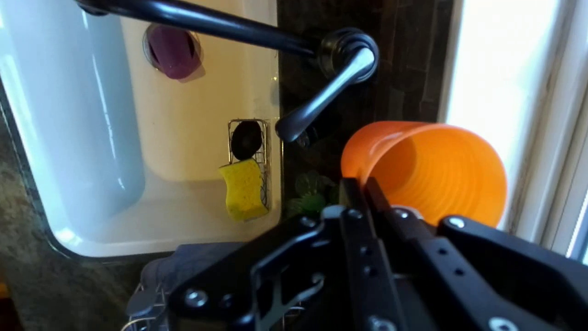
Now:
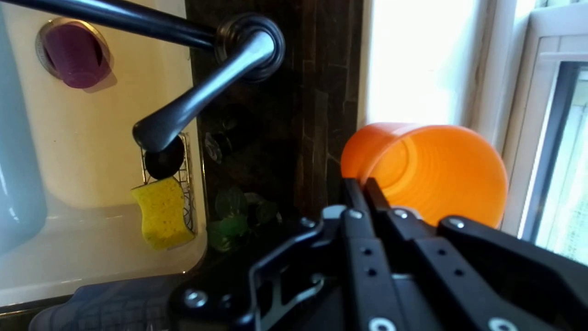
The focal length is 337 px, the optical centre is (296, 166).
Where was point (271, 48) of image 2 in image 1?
[371, 61]
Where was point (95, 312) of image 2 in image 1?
[190, 267]
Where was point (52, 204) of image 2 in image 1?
[149, 177]
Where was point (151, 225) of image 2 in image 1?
[233, 199]
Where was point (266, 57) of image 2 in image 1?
[367, 67]
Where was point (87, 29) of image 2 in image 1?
hidden
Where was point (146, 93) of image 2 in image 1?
[229, 84]
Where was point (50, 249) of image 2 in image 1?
[149, 214]
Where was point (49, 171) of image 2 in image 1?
[148, 149]
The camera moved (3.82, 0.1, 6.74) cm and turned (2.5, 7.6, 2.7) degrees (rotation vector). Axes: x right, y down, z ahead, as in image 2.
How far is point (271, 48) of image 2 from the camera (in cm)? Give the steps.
Same point in image 1: (371, 61)
Lens distortion: small
Corrected for the turn = (371, 61) rotated by (-2.5, -7.6, -2.7) degrees = (320, 77)
Parallax in x = 320 − 271 = 49 px
Pixels from centre = 320 − 296 = 24 px
Depth = (focal length × move right − pixels from centre × move ahead) ÷ parallax = (337 × 3.82 − 24 × 6.74) ÷ 49 = (1287.34 − 161.76) ÷ 49 = 1125.58 ÷ 49 = 23.0 cm
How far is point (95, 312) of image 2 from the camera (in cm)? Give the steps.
Same point in image 1: (190, 267)
Lens distortion: small
Corrected for the turn = (190, 267) rotated by (-2.5, -7.6, -2.7) degrees = (142, 295)
Parallax in x = 142 − 95 = 47 px
Pixels from centre = 142 − 296 = -154 px
Depth = (focal length × move right − pixels from centre × move ahead) ÷ parallax = (337 × 3.82 − (-154) × 6.74) ÷ 47 = (1287.34 − (-1037.96)) ÷ 47 = 2325.3 ÷ 47 = 49.5 cm
